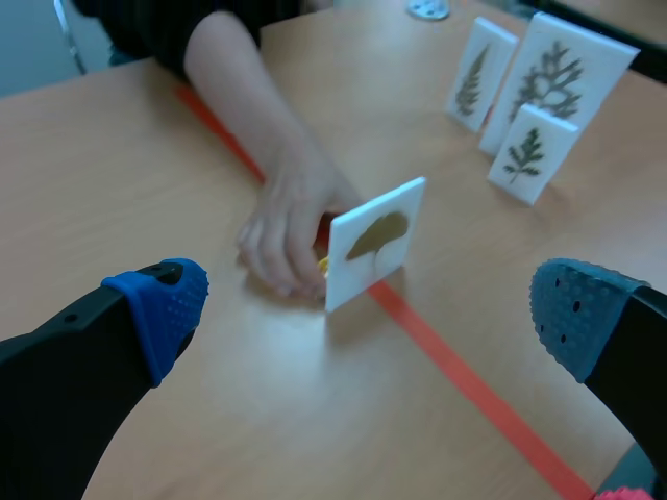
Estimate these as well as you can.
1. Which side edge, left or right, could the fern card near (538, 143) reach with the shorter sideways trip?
right
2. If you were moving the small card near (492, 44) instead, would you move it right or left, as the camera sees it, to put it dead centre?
left
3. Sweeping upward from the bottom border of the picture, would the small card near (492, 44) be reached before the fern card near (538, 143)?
no
